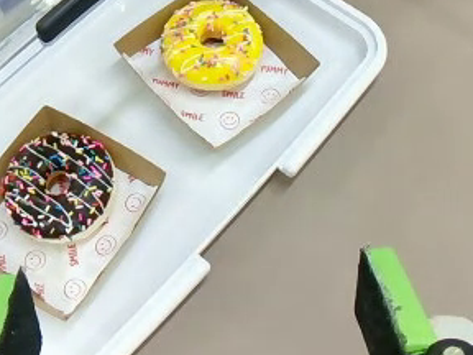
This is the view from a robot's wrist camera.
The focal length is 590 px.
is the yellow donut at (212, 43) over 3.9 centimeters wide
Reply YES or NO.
YES.
